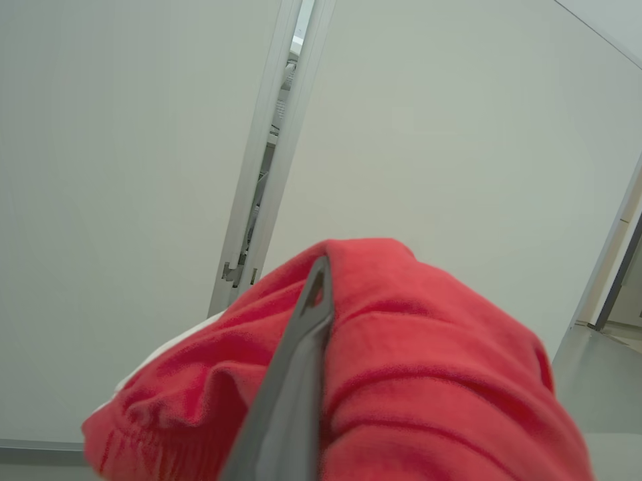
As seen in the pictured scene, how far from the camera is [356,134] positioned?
24.16 inches

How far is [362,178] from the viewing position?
0.638 metres

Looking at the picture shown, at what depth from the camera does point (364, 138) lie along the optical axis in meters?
0.620

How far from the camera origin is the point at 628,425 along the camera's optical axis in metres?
1.523

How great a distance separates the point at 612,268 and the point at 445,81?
3.506 meters

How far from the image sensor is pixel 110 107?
0.502 metres

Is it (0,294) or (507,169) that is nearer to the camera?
(0,294)

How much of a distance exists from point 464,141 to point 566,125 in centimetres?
28.3

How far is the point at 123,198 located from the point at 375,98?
47.3 centimetres

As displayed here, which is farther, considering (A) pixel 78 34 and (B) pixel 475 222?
(B) pixel 475 222

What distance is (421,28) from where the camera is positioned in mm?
594

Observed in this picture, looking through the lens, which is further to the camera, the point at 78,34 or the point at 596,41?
the point at 596,41

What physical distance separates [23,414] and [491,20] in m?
1.152

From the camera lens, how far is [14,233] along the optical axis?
1.656ft

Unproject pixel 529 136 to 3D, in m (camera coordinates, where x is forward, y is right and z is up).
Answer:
(0.716, 0.469, 0.233)

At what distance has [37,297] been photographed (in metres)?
0.534

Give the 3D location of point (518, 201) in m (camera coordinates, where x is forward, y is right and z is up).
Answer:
(0.751, 0.462, 0.091)

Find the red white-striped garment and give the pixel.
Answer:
(422, 374)
